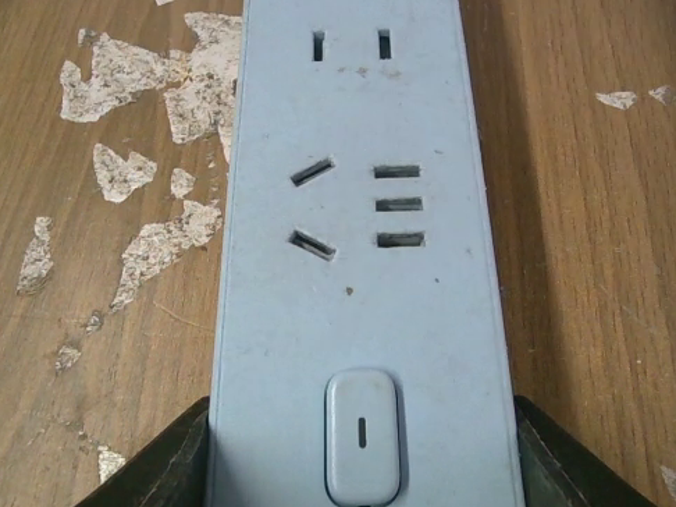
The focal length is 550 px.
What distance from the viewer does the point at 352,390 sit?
0.080 metres

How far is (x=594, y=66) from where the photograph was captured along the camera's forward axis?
5.15 inches

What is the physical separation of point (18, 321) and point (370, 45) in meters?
0.093

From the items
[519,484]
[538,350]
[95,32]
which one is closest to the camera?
[519,484]

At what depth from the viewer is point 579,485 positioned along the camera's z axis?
0.063 metres

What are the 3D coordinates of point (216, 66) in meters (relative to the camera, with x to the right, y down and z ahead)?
(-0.031, -0.048, 0.141)

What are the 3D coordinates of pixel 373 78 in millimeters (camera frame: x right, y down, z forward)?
(7, -34, 104)

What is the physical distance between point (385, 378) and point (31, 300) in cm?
8.3

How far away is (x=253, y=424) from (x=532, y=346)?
57 millimetres

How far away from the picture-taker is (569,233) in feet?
0.375

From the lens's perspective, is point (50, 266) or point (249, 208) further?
point (50, 266)

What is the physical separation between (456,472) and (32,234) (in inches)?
4.15

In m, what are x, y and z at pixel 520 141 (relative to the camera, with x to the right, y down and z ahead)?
(0.043, -0.026, 0.124)

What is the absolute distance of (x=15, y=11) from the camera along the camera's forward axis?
0.155m

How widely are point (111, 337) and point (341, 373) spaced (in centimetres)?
5.8

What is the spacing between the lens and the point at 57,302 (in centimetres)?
11.8

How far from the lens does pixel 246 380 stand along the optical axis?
0.269 ft

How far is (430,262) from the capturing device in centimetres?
8.8

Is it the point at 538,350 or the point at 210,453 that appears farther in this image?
the point at 538,350

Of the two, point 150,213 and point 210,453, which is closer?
point 210,453

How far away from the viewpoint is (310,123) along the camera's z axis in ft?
0.329

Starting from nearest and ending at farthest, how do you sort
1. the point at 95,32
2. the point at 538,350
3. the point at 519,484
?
the point at 519,484, the point at 538,350, the point at 95,32

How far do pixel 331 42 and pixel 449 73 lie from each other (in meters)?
0.024
